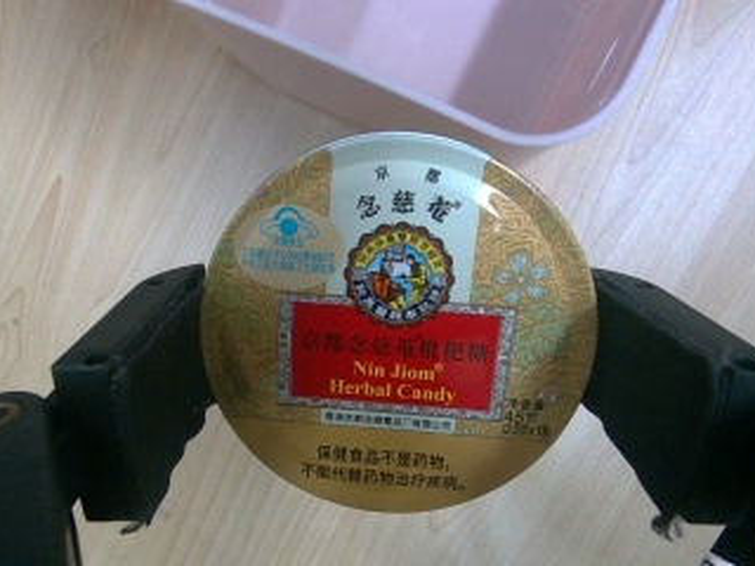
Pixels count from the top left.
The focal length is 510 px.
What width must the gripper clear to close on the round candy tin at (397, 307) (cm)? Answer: 6.6cm.
